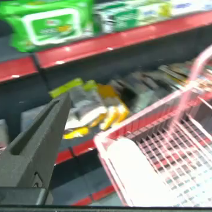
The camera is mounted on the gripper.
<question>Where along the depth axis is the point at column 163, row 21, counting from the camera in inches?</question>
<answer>Approximately 23.1 inches.</answer>
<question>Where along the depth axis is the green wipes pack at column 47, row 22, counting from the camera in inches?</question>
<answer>Approximately 18.5 inches.</answer>
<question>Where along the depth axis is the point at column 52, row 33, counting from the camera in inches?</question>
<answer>Approximately 19.4 inches.</answer>
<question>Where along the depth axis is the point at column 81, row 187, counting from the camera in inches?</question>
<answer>Approximately 42.4 inches.</answer>
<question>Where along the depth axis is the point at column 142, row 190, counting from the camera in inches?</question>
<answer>Approximately 16.9 inches.</answer>
